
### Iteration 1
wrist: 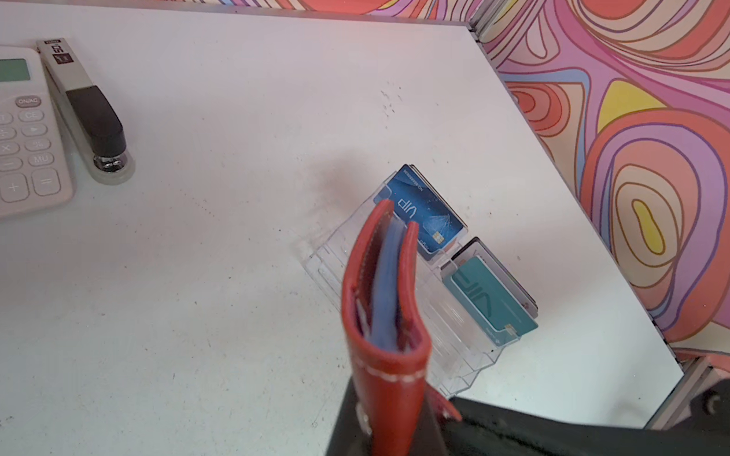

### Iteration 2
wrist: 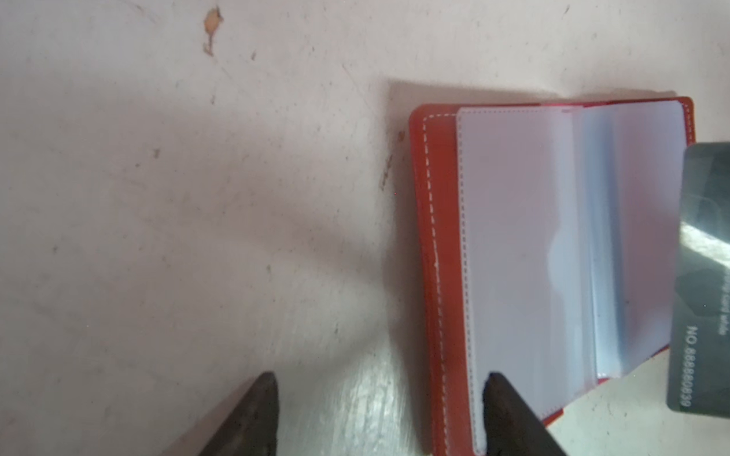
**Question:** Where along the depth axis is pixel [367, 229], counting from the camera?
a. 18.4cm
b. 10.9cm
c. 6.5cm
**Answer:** b

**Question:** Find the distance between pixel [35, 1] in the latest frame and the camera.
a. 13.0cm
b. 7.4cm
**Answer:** b

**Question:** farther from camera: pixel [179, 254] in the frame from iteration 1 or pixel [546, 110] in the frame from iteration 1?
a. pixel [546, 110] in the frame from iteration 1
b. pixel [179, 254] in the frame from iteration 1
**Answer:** a

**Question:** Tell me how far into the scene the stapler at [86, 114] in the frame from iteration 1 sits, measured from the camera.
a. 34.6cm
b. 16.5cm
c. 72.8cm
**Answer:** a

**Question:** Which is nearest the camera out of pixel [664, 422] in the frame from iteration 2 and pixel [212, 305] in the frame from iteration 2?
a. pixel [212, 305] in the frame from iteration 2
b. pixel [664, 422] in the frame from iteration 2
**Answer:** a

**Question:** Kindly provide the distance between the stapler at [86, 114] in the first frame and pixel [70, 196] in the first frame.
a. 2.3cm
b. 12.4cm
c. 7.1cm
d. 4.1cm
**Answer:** c

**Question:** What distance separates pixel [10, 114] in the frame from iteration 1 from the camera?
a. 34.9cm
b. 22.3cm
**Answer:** a

